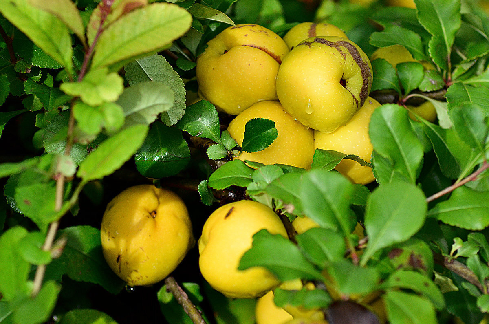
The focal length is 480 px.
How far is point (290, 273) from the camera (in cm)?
15.5
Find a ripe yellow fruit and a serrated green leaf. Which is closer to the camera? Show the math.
Ripe yellow fruit: pixel (145, 234), depth ≈ 21.8 cm
Serrated green leaf: pixel (141, 34), depth ≈ 16.5 cm
Comparison: 16.5 < 21.8
Answer: serrated green leaf
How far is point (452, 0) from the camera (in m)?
0.250
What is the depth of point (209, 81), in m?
0.236
